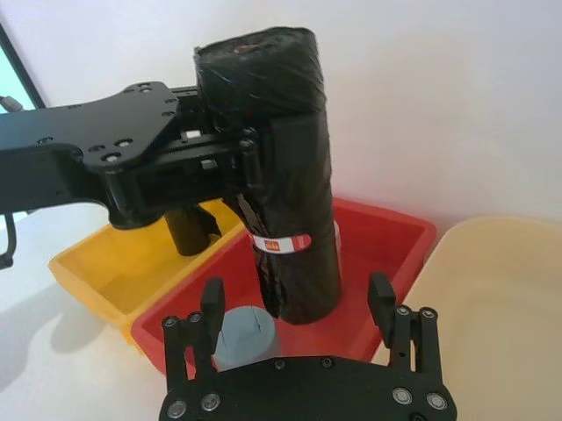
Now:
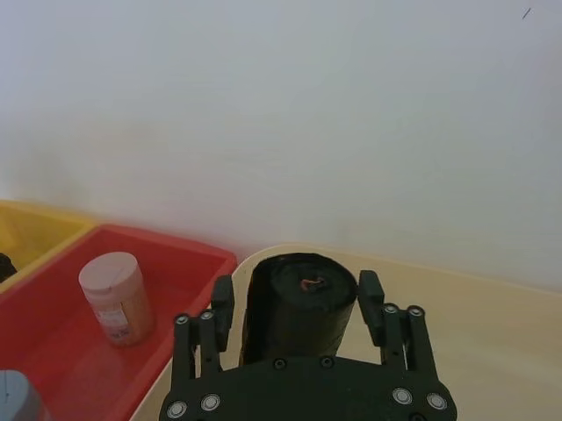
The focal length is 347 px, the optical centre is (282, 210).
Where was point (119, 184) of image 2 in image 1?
hidden
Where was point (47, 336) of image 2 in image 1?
[252, 287]
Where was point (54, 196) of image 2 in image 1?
hidden
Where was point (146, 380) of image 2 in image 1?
[370, 334]
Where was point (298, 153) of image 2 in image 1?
[523, 116]
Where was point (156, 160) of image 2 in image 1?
[350, 130]
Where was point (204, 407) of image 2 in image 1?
on the gripper
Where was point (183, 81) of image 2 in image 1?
[392, 46]
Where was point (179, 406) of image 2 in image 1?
on the gripper
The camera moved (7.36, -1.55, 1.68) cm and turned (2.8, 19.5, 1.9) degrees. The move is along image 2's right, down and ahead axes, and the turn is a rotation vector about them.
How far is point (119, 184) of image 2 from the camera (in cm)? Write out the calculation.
Same point in image 1: hidden, so can't triangulate
Depth by eye ≈ 39.9 cm
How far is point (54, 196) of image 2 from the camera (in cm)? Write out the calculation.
Same point in image 1: hidden, so can't triangulate
Depth by eye ≈ 44.6 cm
